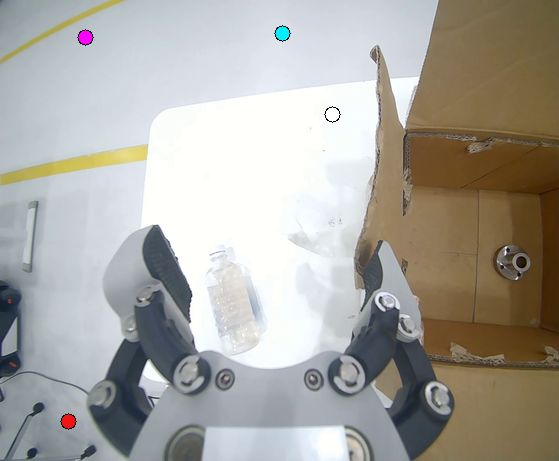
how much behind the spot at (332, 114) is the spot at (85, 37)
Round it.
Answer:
41 inches
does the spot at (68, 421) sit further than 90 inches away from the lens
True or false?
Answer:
false
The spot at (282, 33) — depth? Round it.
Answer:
45 inches
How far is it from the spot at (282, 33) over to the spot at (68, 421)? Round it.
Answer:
104 inches
